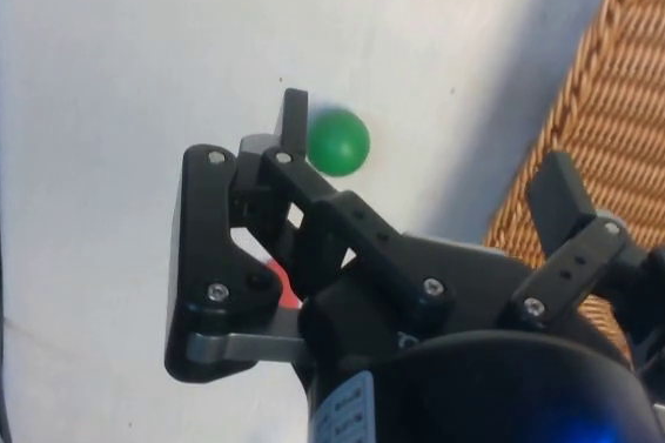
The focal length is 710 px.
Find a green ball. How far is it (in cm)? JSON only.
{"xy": [340, 141], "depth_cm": 45.7}
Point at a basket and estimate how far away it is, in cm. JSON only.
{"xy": [633, 87], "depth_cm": 45.7}
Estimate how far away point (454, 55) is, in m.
0.457
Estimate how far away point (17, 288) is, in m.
0.593
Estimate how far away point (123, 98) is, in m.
0.477
